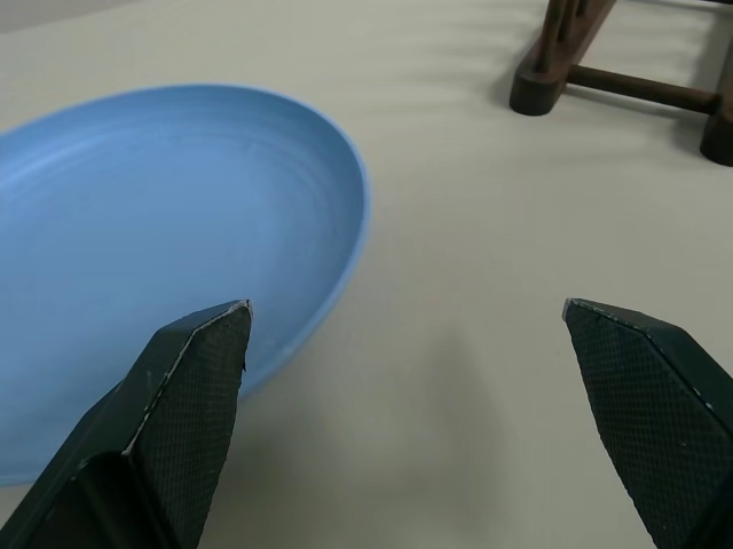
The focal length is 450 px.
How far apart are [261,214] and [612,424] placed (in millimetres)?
153

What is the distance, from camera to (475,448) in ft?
0.429

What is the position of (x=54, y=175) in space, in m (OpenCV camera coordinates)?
(-0.155, -0.051, 0.221)

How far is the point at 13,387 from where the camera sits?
14.3 centimetres

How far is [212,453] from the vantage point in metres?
0.077

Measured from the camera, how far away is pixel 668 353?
7.0 cm

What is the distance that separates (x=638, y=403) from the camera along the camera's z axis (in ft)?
0.248

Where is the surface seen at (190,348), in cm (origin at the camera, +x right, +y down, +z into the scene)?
(-2.8, 1.1, 7.2)

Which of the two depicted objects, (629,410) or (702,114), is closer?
(629,410)

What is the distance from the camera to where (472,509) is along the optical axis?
12.0 cm

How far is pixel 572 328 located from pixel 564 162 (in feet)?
0.491

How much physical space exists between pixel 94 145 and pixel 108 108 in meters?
0.021

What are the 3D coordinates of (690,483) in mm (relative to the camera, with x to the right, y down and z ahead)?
(46, 29, 63)

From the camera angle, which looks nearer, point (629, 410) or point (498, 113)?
point (629, 410)

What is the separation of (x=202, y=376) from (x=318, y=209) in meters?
0.122

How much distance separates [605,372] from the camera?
8.7cm

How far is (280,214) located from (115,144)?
0.113 meters

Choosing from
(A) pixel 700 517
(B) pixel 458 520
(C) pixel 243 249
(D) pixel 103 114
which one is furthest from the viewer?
(D) pixel 103 114

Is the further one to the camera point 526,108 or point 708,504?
point 526,108

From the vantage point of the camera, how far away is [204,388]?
75 mm

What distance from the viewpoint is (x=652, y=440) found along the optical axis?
0.237ft

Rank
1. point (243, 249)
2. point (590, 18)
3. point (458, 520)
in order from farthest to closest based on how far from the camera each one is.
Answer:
1. point (590, 18)
2. point (243, 249)
3. point (458, 520)
